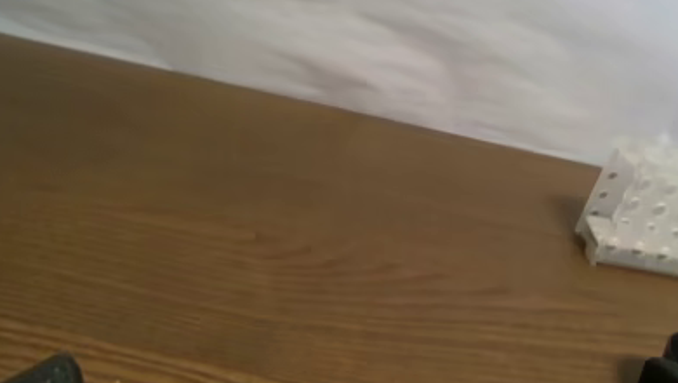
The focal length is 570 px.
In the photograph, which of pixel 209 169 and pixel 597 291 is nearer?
pixel 597 291

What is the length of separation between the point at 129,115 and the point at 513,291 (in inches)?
14.88

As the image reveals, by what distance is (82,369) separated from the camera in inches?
11.53

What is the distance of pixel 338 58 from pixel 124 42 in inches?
9.63

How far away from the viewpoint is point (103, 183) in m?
0.436

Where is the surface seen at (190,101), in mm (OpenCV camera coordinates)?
(-153, -93, 586)

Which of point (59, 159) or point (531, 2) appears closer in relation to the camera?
point (59, 159)

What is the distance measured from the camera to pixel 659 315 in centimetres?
41.5

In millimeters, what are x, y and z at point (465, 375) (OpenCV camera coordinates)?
(75, 109, 334)

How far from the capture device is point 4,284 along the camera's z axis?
1.092ft

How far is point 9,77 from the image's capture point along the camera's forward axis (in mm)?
561

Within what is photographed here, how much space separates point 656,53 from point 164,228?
1.655 ft

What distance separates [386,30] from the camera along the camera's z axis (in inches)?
23.17

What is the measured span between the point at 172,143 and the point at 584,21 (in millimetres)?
419

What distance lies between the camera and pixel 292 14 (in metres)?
0.595

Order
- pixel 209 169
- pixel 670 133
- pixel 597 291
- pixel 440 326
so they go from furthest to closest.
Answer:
pixel 670 133
pixel 209 169
pixel 597 291
pixel 440 326

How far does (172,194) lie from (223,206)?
0.041 metres

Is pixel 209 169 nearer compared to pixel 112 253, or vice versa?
pixel 112 253

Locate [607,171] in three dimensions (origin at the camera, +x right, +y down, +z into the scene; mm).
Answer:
(222, -16, 457)

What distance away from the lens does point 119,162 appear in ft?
1.523

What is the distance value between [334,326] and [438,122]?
0.346 meters

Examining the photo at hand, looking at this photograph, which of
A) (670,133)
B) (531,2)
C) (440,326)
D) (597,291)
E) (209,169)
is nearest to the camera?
(440,326)

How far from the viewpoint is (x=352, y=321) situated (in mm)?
357
